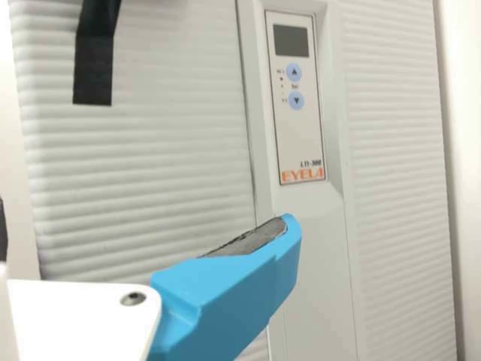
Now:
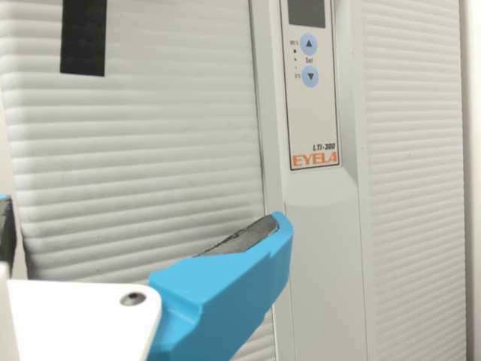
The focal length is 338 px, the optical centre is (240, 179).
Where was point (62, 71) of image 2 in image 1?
[74, 102]
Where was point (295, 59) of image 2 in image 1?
[282, 86]
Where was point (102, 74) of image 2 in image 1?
[109, 104]
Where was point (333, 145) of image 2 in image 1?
[319, 162]
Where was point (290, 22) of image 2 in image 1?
[276, 54]
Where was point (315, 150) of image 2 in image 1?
[302, 167]
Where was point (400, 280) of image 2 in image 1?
[388, 287]
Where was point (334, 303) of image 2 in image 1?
[323, 309]
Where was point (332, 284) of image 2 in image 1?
[322, 291]
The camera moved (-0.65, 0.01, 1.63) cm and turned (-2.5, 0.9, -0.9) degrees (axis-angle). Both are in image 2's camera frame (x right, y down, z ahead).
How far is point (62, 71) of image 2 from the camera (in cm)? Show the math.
In image 1: (74, 102)
Lens distortion: small
With the camera's turn undone = (74, 102) rotated by (2.5, -0.9, 0.9) degrees = (67, 83)
Disparity in y = 83 - 71 = 12 px
Pixels from centre = 83 - 179 = -96 px
Depth = (focal length × move down - pixels from centre × move ahead) / disparity = (338 × 0.01 - (-96) × 1.63) / 12 = (3.38 - (-156.48)) / 12 = 159.86 / 12 = 13.3 cm
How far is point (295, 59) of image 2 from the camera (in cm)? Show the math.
In image 1: (282, 86)
Lens distortion: small
With the camera's turn undone = (282, 86) rotated by (2.5, -0.9, 0.9) degrees = (279, 71)
Disparity in x = 279 - 295 = -16 px
Pixels from centre = 279 - 240 = 39 px
Depth = (focal length × move right - pixels from centre × move ahead) / disparity = (338 × (-0.65) - 39 × 1.63) / (-16) = (-219.7 - 63.57) / (-16) = -283.27 / (-16) = 17.7 cm
